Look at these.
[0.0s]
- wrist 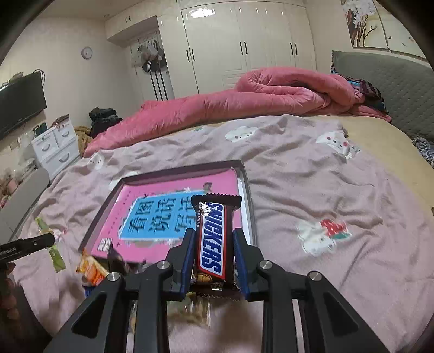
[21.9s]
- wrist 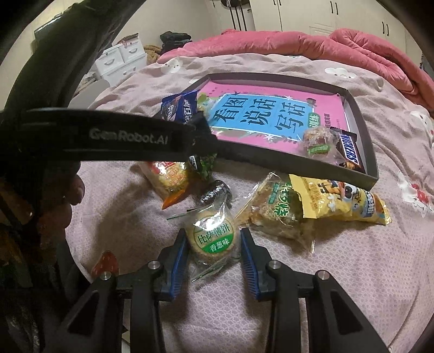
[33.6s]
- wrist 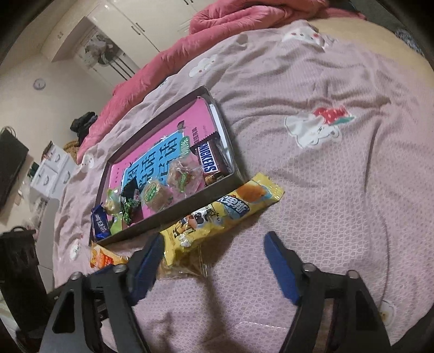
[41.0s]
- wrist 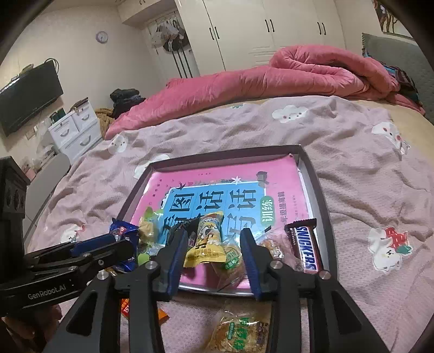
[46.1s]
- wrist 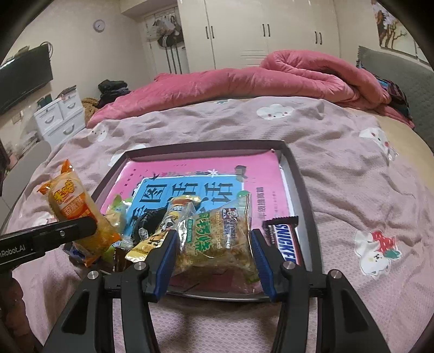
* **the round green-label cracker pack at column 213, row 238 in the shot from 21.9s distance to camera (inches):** 4.1
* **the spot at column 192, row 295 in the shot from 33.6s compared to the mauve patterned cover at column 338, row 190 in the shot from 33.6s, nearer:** mauve patterned cover at column 338, row 190 in the shot from 33.6s
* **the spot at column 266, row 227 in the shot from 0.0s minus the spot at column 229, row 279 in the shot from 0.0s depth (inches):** 5.6
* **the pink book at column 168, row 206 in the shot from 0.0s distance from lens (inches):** 12.1
